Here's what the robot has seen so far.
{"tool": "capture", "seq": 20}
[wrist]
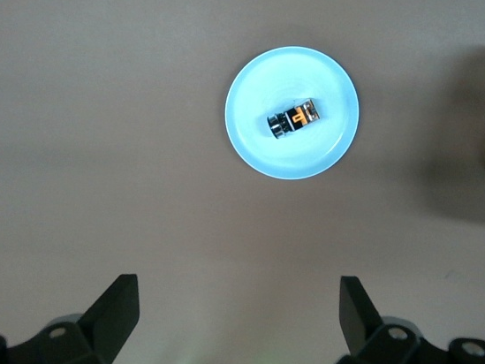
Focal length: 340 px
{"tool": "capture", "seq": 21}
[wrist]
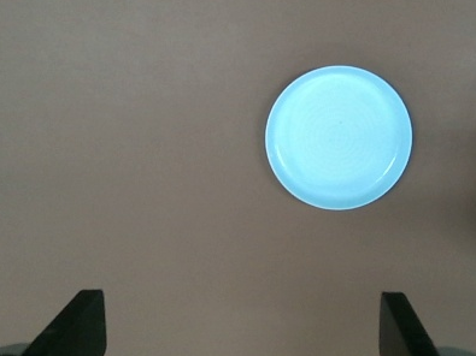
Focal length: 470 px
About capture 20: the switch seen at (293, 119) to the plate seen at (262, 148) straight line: 7.4 cm.
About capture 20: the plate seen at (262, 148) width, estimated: 18.7 cm.
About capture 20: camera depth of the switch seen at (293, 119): 46.0 cm.
